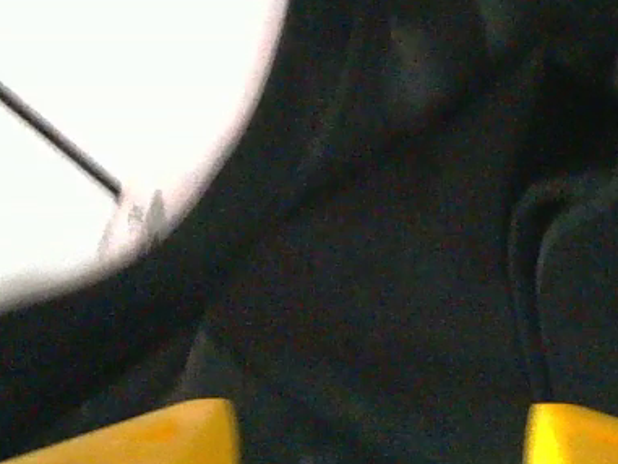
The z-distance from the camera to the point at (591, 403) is 7.4 inches.
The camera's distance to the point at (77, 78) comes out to 7.2 inches.
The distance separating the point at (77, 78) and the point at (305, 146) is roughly 2.6 inches.
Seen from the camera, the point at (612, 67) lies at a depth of 7.1 inches.
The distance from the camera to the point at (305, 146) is 7.1 inches.
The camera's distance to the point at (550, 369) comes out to 7.4 inches.
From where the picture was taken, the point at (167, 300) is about 7.3 inches away.
